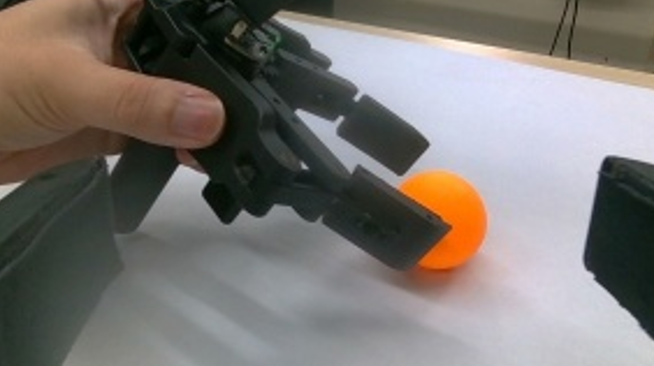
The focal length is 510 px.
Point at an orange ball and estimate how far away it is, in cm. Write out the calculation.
Pixel: (434, 188)
Opposite edges: (435, 171), (460, 264)
Size in pixels = sqrt((460 - 435)^2 + (264 - 171)^2) = 96 px
Physical size ≈ 3.7 cm
Distance from the camera = focal length * physical size / size in pixels = 510 * 3.7 / 96 = 19.7 cm
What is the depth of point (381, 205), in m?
0.17
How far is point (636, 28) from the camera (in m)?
1.31
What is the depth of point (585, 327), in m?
0.18
